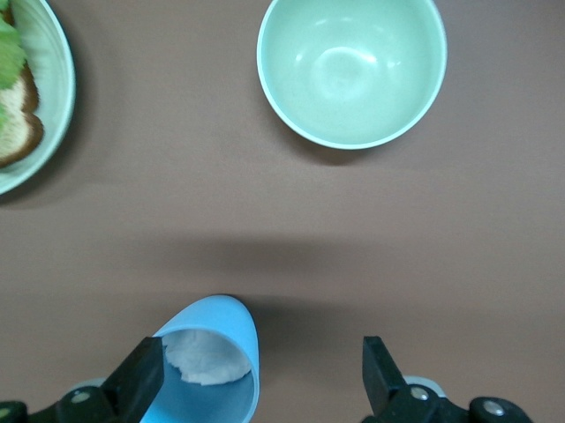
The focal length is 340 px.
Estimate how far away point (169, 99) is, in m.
0.29
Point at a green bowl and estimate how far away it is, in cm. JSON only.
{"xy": [351, 70], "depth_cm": 28.3}
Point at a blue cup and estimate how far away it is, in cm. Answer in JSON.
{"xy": [181, 401], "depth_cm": 24.7}
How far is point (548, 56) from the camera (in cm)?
29.8
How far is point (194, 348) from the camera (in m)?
0.26
